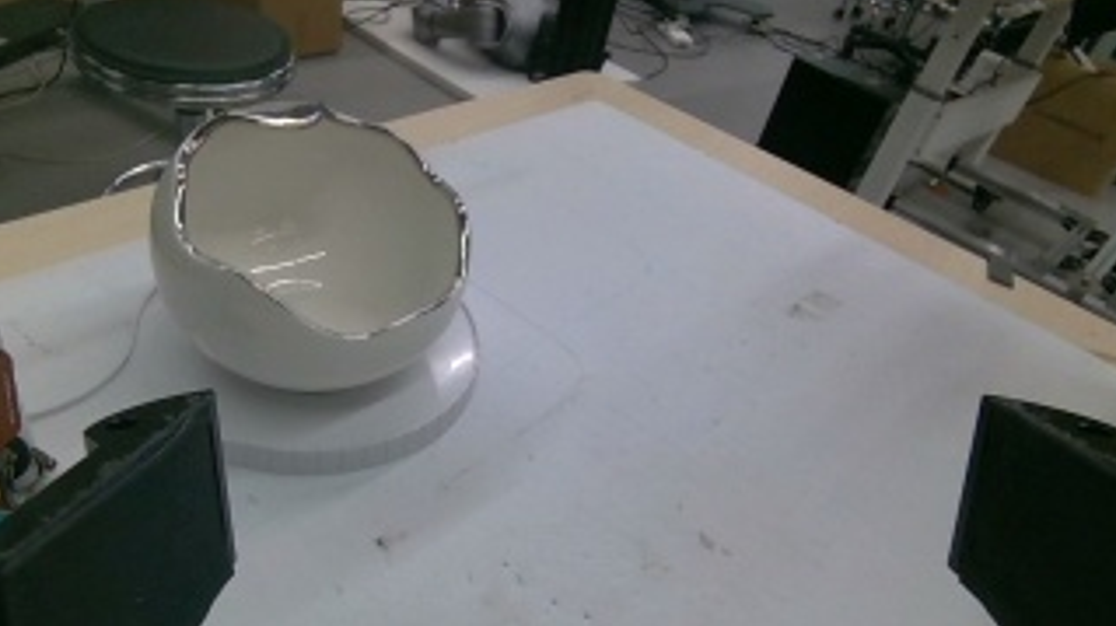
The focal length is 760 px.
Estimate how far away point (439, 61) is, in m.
2.377
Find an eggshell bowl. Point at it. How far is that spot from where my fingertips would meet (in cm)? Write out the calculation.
Where the fingertips would meet: pixel (579, 431), depth ~ 11.4 cm
Eggshell bowl: pixel (309, 222), depth ~ 37.2 cm
Ahead = object depth - fingertip depth = 37.2 - 11.4 = 25.8 cm
Right of the fingertips ~ -11.0 cm
Down from the fingertips ~ -8.6 cm
Total distance = sqrt(ahead**2 + right**2 + down**2) = sqrt(25.8**2 + (-11.0)**2 + (-8.6)**2) = 29.3 cm
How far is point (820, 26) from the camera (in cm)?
368.9
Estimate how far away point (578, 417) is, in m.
0.392
